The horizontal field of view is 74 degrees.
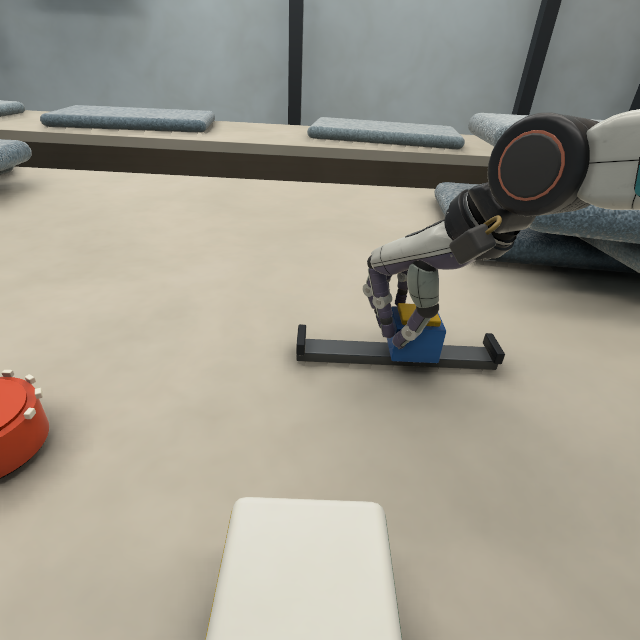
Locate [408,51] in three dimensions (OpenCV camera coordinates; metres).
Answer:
(0.696, -2.112, 3.307)

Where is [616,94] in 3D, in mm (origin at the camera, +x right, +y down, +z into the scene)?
(2435, -1852, 3452)

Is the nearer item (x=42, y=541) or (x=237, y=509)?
(x=237, y=509)

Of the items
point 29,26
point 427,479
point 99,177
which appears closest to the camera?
point 427,479

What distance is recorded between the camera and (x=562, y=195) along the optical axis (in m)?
0.285

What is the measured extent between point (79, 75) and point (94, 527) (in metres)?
4.168

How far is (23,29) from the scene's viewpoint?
325.3cm

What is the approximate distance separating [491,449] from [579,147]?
0.876ft

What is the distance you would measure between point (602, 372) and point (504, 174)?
1.099 feet

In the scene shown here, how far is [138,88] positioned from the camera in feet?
11.352

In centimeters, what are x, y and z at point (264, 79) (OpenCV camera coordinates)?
(-45.1, -195.6, 341.8)

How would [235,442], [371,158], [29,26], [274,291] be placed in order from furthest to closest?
1. [29,26]
2. [371,158]
3. [274,291]
4. [235,442]

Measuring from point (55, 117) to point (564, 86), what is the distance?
12.076ft

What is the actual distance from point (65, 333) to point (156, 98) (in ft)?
12.010

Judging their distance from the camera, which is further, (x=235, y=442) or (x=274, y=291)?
(x=274, y=291)

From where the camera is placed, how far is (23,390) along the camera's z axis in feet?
1.204

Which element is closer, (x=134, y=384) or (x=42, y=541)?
(x=42, y=541)

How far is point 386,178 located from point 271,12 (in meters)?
1.999

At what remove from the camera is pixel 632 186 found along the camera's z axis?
25.8 centimetres

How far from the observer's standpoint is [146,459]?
370 mm

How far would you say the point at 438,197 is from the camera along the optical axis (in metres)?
1.033

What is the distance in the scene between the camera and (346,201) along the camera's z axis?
3.481 feet

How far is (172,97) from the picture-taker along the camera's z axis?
3.493 m
